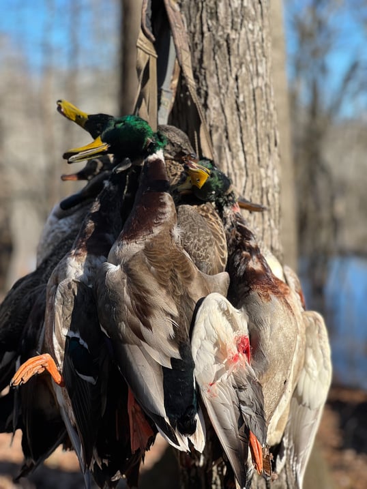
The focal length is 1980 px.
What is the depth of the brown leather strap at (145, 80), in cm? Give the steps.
Opposite edges: (140, 29), (155, 130)
Physical span ≈ 12.5 cm
Span in pixels = √((155 - 140)² + (130 - 29)²) = 102 px
Depth = focal length × physical span / span in pixels = 1980 × 12.5 / 102 = 242.6 cm
